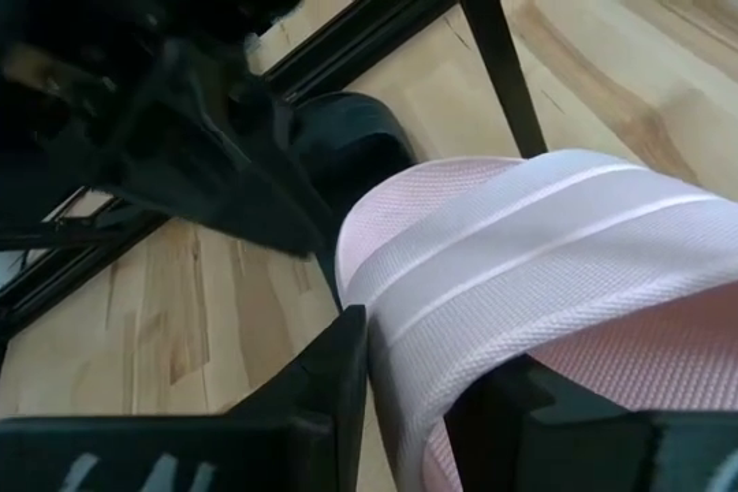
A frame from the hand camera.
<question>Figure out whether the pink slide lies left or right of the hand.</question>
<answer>right</answer>
